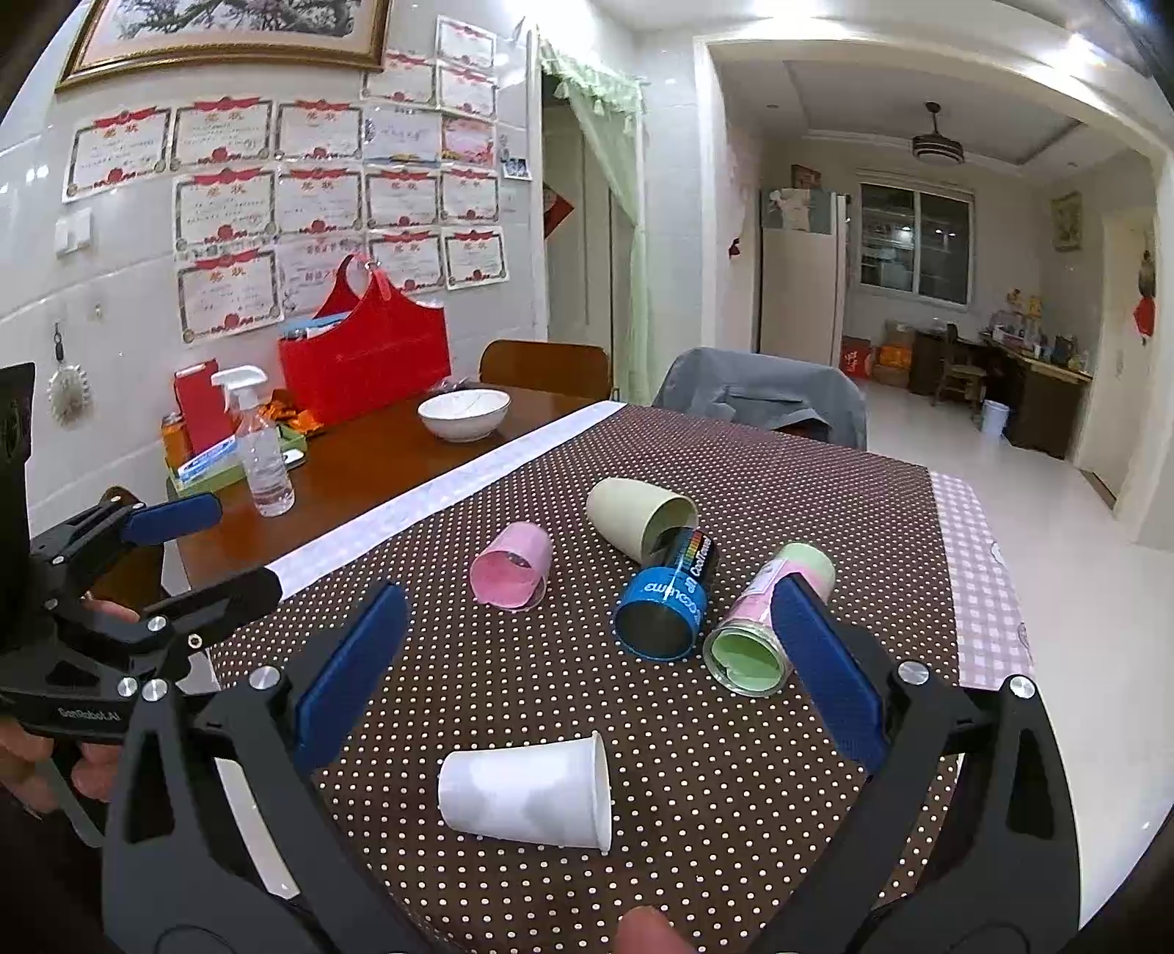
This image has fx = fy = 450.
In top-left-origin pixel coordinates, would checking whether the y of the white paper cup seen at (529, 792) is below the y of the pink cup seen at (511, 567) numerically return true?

No.

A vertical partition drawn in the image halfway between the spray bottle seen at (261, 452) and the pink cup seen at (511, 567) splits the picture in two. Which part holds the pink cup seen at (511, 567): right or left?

Right.

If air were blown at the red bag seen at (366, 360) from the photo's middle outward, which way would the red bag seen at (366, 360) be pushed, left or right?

Left.

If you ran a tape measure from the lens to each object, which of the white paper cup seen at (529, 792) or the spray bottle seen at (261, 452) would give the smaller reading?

The white paper cup.

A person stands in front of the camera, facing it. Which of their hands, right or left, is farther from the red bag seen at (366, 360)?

Left.

